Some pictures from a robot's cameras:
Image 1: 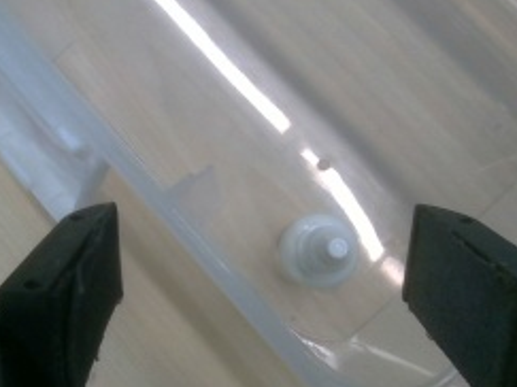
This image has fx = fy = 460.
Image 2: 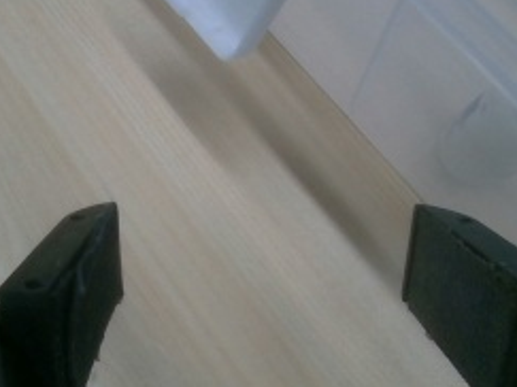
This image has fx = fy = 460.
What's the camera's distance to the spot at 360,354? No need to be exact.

Roughly 186 mm from the viewpoint.

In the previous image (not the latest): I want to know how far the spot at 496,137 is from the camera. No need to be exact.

About 254 mm.

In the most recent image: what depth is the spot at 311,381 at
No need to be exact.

About 183 mm from the camera.

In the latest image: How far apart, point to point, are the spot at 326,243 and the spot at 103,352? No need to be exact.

Close to 102 mm.

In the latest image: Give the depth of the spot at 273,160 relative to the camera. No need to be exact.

It's 200 mm away.

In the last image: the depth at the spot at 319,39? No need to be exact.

It's roughly 211 mm from the lens.

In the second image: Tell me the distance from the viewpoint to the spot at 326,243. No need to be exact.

The spot at 326,243 sits about 194 mm away.

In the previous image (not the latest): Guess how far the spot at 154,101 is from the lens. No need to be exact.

243 mm from the camera.

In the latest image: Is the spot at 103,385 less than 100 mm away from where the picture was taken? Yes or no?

No.

